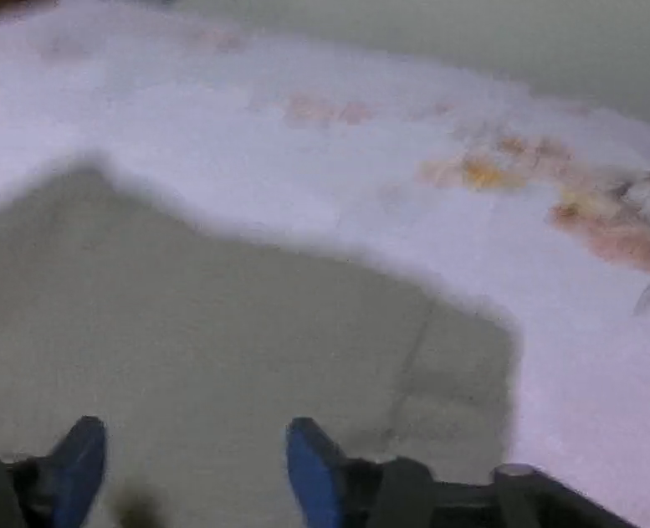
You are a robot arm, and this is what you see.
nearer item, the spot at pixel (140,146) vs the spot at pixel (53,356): The spot at pixel (53,356).
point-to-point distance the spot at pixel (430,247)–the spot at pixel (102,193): 228 mm.
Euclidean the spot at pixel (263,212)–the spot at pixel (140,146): 159 mm.
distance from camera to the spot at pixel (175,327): 253 mm.
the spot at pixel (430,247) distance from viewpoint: 441 mm.
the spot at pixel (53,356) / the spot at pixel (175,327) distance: 53 mm.
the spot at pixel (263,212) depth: 446 mm.
